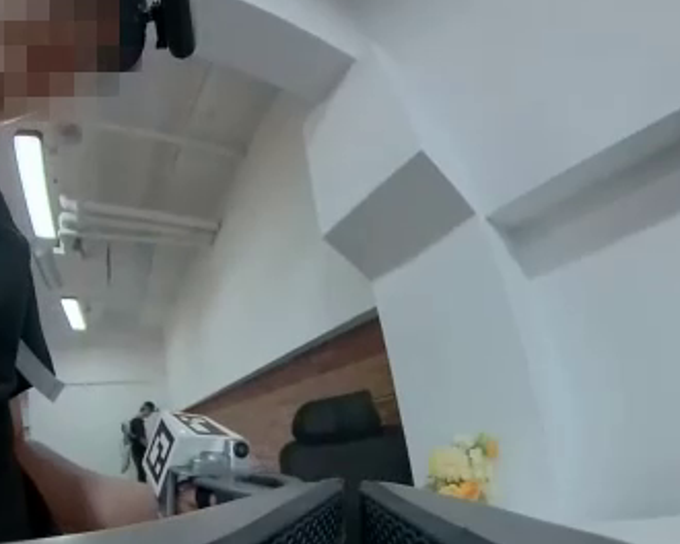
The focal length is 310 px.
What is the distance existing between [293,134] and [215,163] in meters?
1.01

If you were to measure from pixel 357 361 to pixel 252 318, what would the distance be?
0.86m

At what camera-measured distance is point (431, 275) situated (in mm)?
812

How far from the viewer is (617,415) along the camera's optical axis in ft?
1.69

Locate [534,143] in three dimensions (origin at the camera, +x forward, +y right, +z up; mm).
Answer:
(651, 449, 318)

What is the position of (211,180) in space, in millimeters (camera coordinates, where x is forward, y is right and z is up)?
(2541, -1075, 790)

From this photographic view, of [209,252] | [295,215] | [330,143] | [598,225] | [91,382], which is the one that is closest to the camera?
[598,225]

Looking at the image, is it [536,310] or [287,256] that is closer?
[536,310]

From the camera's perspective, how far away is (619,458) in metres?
0.48

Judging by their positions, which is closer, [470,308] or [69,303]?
[470,308]

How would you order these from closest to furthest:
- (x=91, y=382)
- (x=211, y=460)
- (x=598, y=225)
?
(x=211, y=460) < (x=598, y=225) < (x=91, y=382)

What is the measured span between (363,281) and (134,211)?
204.4 cm

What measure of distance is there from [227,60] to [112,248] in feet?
9.83

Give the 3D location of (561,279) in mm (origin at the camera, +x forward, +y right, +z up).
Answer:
(688, 558, -1)

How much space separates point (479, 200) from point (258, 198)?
5.069 ft

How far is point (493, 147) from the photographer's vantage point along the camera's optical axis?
735 millimetres

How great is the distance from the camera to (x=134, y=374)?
4.36 m

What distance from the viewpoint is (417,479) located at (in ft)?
2.44

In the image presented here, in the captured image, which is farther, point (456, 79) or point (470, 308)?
point (456, 79)

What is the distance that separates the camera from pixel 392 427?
0.99m

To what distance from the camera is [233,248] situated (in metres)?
2.26

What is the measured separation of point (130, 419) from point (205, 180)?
4.00 m

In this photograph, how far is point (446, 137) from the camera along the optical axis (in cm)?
81.3
